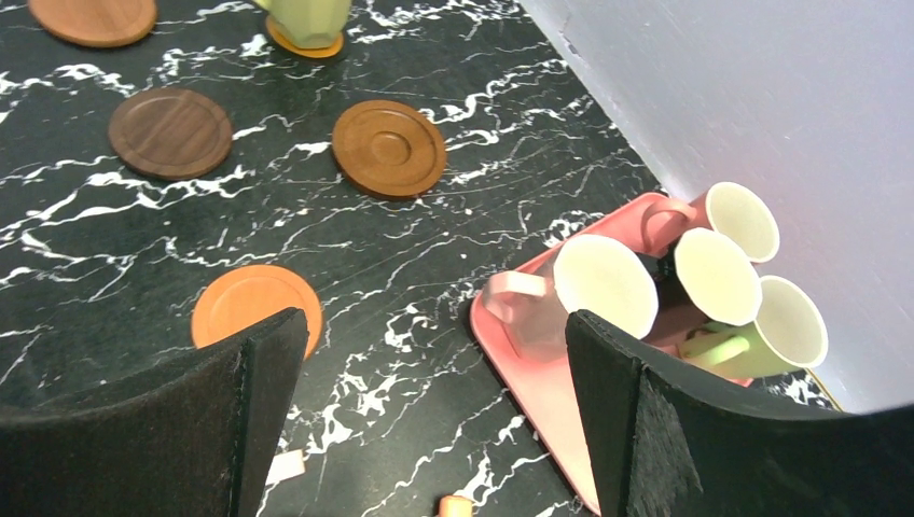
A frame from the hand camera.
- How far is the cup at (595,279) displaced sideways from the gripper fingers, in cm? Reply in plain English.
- Best guess: 10.7 centimetres right.
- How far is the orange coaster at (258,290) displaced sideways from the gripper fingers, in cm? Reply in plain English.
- Best guess: 14.2 centimetres left.
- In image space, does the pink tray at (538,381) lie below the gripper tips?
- Yes.
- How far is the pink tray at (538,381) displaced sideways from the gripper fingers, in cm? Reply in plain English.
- Best guess: 7.9 centimetres right.
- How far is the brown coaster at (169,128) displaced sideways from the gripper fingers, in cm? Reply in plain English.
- Best guess: 22.7 centimetres left.
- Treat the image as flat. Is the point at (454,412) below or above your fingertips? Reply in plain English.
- The point at (454,412) appears below the fingertips in the image.
